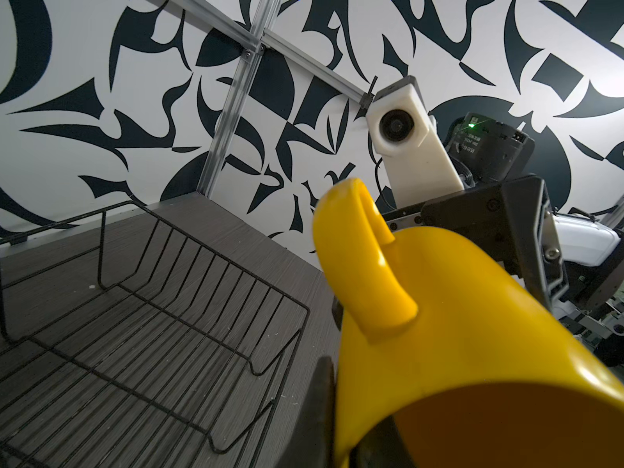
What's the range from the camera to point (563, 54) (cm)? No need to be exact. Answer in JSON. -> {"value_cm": 51}
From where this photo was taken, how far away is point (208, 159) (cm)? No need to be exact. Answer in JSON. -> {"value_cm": 83}
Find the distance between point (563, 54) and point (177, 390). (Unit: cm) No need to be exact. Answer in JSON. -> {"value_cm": 95}
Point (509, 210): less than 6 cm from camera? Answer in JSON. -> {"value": false}
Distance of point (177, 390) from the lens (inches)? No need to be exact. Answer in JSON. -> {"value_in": 15}
